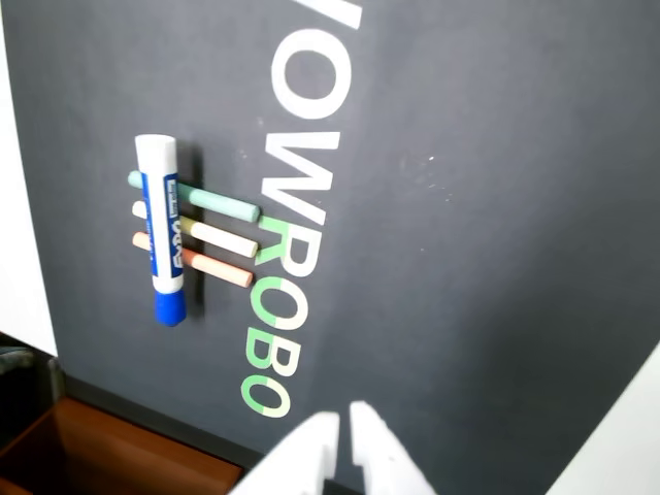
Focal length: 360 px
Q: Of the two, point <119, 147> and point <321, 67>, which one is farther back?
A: Point <119, 147> is more distant.
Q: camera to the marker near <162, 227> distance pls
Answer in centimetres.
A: Depth: 20.0 cm.
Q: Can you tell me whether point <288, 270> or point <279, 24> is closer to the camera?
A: The closer one is point <279, 24>.
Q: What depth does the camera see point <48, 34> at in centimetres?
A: 20.3 cm from the camera.
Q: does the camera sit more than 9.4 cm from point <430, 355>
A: yes
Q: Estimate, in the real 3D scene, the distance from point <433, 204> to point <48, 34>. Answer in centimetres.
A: roughly 23.9 cm
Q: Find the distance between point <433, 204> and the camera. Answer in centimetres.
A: It's 18.0 cm away.
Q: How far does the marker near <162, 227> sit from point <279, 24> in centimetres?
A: I get 12.0 cm.
